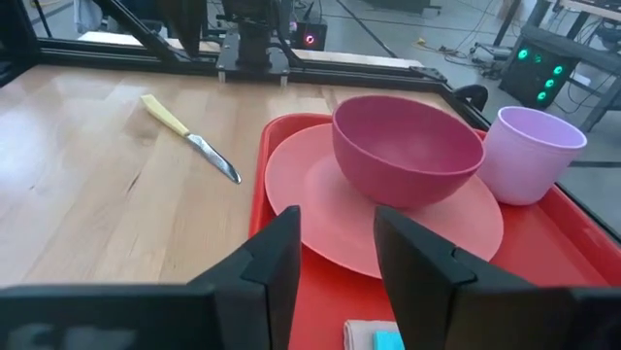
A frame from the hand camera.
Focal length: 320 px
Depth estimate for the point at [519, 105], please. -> 298.1 cm
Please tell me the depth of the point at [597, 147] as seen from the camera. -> 246.8 cm
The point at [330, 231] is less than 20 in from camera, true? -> yes
